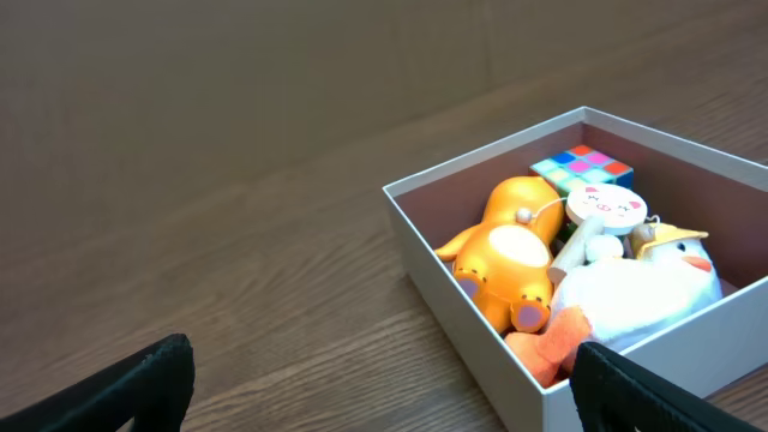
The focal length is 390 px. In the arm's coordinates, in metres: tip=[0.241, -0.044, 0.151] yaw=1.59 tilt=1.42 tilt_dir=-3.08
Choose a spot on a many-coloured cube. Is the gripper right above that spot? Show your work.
Many-coloured cube: at (577, 167)
Where the gripper would land: below the image
Gap right in the image ~ 0.137 m
Gap up in the image ~ 0.227 m
Image right, in the arm's axes = (cos(yaw), sin(yaw)) = (cos(1.59), sin(1.59)) = (-0.019, 1.000)
Image up, in the arm's axes = (-sin(yaw), cos(yaw)) = (-1.000, -0.019)
Move = gap right * image right + gap up * image up = 0.137 * (-0.019, 1.000) + 0.227 * (-1.000, -0.019) = (-0.230, 0.133) m
New position = tip + move = (0.241, -0.044) + (-0.230, 0.133) = (0.011, 0.089) m
Distance to move = sqrt((-0.230)**2 + 0.133**2) = 0.266 m
Lined up (within 0.02 m)? 0.266 >= 0.02, so no
